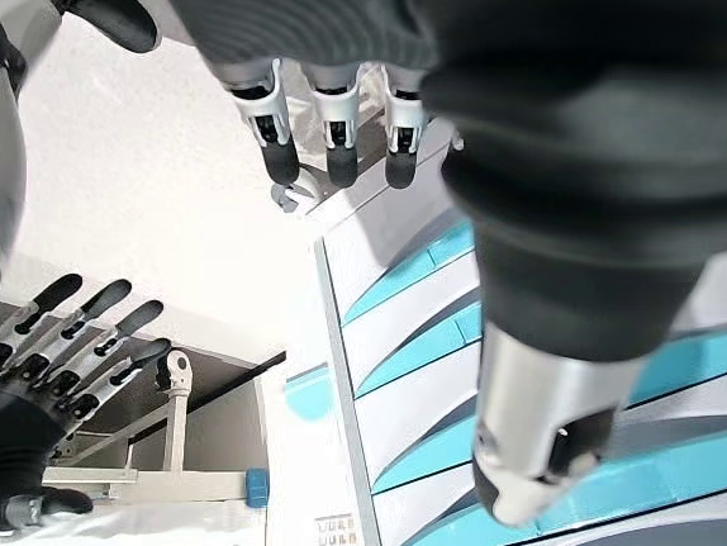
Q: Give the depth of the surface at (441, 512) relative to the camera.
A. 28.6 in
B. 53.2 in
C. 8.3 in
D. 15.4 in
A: D.
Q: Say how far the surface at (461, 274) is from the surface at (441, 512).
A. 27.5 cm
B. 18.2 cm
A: A.
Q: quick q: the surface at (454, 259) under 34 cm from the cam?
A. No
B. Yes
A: A.
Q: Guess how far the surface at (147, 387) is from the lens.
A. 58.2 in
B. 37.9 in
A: A.
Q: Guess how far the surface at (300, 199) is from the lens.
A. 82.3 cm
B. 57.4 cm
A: A.
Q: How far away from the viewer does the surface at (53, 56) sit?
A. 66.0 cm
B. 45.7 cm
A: A.
